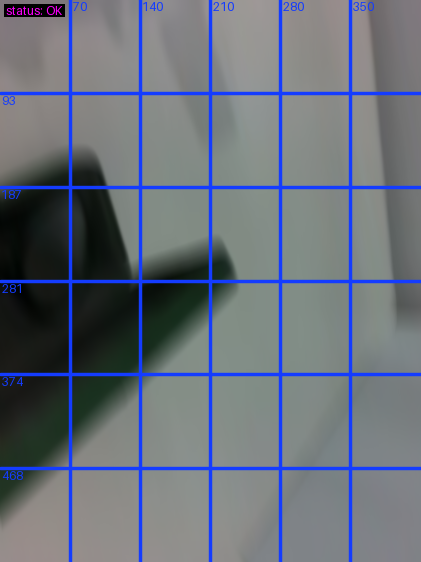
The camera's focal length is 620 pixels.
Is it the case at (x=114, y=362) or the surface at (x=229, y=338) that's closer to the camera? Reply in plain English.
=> Should be the case at (x=114, y=362).
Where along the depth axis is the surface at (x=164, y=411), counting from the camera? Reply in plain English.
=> Somewhere near 15.5 inches.
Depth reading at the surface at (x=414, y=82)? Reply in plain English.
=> Its depth is about 24.9 inches.
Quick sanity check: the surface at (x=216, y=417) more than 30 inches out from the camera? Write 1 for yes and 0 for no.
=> 0
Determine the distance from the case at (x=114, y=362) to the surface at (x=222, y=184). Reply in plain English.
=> It's about 9.5 inches.
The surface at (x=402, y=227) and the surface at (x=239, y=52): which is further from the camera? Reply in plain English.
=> The farther one is the surface at (x=402, y=227).
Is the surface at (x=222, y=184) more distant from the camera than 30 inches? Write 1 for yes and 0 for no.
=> 0
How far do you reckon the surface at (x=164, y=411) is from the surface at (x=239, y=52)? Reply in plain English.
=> Around 9.8 inches, point to point.
